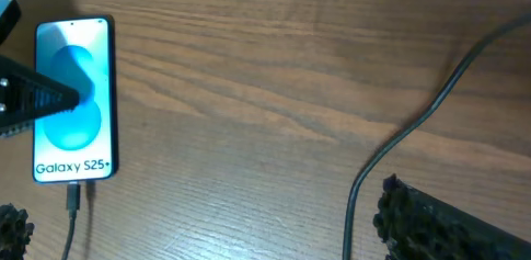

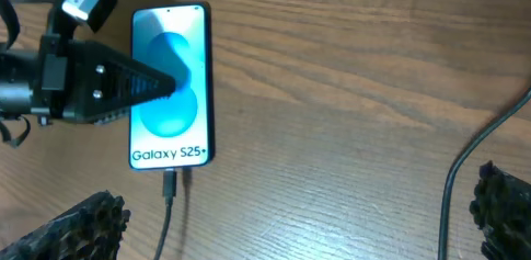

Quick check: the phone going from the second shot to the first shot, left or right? left
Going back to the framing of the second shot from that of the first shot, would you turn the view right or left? left
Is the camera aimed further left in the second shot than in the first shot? yes
